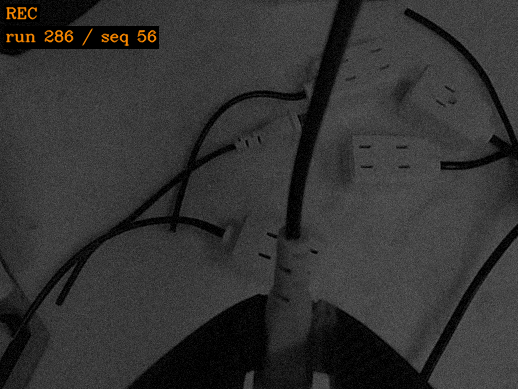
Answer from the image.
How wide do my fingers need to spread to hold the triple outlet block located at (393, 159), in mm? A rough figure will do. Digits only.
31
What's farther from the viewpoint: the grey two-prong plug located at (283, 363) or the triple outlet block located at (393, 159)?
triple outlet block
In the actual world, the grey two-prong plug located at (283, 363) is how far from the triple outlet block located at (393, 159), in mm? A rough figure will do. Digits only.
187
